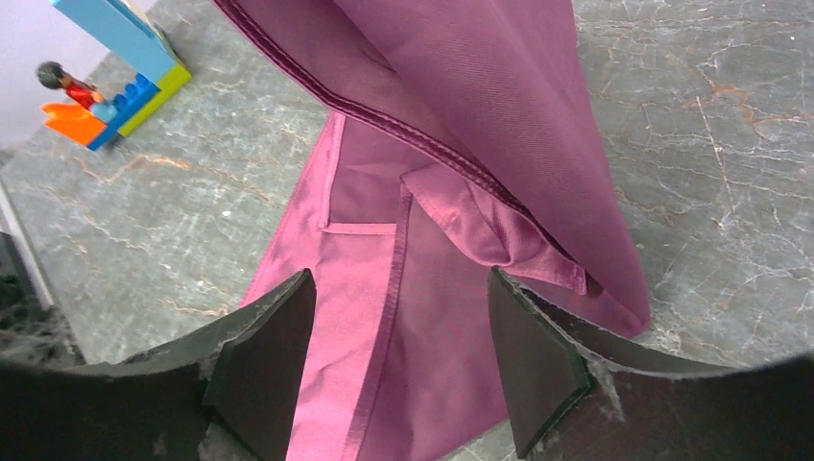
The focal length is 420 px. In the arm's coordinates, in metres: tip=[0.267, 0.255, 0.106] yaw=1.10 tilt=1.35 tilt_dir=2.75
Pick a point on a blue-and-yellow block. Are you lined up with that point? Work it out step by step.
Blue-and-yellow block: pixel (131, 100)
Spot straight below the gripper: (461, 333)
Gap right in the picture: about -0.324 m
Gap up in the picture: about 0.253 m
Picture right, in the arm's axes = (cos(yaw), sin(yaw)) = (cos(1.10), sin(1.10)) = (0.454, 0.891)
Picture up, in the arm's axes = (-sin(yaw), cos(yaw)) = (-0.891, 0.454)
Move = gap right * picture right + gap up * picture up = -0.324 * (0.454, 0.891) + 0.253 * (-0.891, 0.454) = (-0.373, -0.174) m
New position = tip + move = (0.267, 0.255) + (-0.373, -0.174) = (-0.106, 0.081) m
Length of the move = sqrt((-0.373)^2 + (-0.174)^2) = 0.412 m
Lined up (within 0.02 m)? 0.412 >= 0.02, so no
